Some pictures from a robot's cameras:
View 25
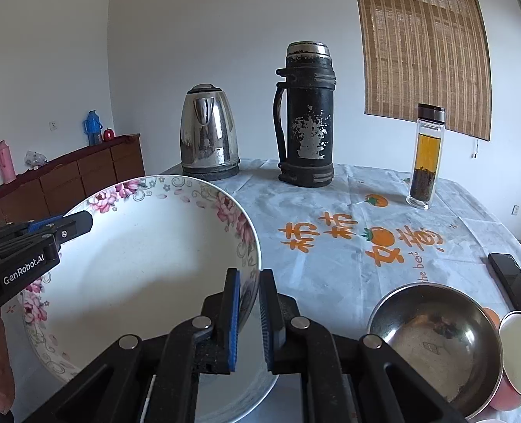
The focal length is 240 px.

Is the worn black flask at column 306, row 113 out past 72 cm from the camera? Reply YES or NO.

NO.

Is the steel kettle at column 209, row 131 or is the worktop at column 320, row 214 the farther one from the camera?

The steel kettle.

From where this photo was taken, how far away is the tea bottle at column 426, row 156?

~39.7 cm.

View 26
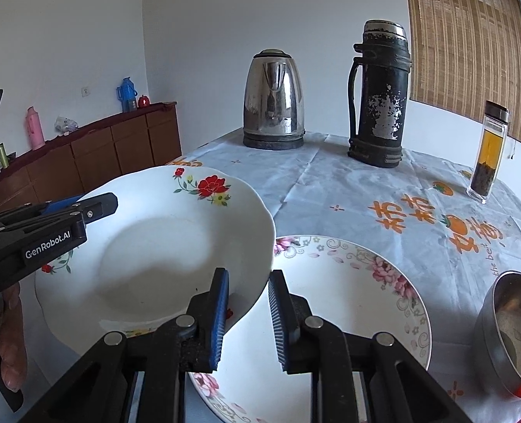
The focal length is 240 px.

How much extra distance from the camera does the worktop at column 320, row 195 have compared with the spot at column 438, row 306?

~18.6 cm.

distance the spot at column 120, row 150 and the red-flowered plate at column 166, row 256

~203.6 cm.

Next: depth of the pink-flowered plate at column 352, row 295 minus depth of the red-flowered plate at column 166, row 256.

~2.5 cm.

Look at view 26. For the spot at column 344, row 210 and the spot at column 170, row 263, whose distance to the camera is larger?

The spot at column 344, row 210.

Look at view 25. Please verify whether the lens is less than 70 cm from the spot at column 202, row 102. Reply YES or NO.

YES.

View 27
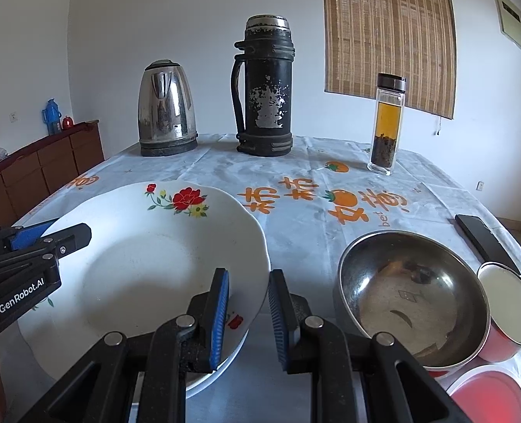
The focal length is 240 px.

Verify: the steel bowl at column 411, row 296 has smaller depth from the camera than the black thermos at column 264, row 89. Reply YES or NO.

YES.

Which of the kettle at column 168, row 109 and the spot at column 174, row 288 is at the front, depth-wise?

The spot at column 174, row 288.

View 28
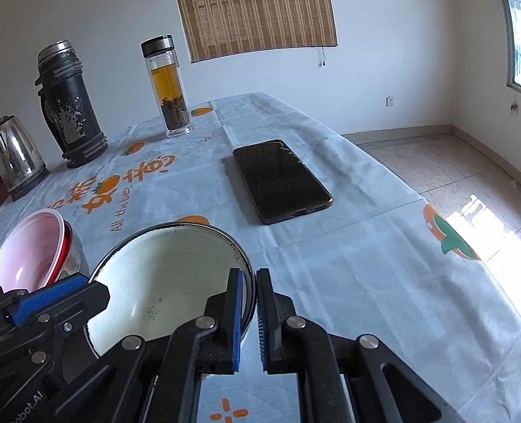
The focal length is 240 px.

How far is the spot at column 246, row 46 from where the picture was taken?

~146.8 cm.

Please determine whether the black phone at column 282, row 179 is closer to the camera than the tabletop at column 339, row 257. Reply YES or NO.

NO.

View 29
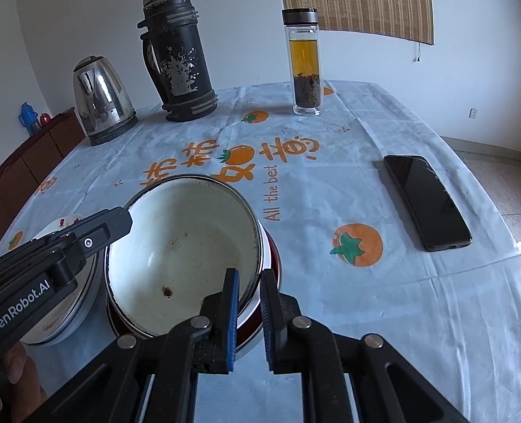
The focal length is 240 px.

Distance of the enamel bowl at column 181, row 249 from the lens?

~16.8 cm.

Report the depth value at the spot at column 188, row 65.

~42.0 cm.

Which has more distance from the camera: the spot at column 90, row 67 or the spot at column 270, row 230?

The spot at column 90, row 67.

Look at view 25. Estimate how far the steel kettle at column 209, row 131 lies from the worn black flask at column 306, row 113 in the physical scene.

~24.1 cm.

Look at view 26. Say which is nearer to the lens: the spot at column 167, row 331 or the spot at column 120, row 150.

The spot at column 167, row 331.

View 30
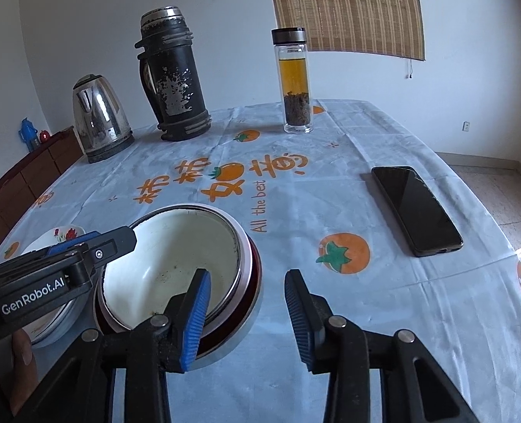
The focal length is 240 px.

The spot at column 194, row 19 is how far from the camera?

~125.7 cm.

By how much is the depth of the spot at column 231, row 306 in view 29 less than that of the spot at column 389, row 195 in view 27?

28.7 cm.

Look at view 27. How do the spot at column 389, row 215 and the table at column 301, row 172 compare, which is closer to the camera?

The spot at column 389, row 215.

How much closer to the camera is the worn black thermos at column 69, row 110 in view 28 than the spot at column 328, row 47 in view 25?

99.7 cm.

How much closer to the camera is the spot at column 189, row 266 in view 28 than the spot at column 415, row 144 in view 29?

18.5 cm.

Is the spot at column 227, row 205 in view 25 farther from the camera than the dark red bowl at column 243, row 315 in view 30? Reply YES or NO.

YES.

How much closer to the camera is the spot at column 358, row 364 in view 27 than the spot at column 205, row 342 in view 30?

4.7 cm.

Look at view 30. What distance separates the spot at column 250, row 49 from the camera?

~142.0 cm.

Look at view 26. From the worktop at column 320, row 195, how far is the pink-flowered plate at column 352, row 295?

~19.7 cm.

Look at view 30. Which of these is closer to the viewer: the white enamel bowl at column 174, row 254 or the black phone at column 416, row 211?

The white enamel bowl.

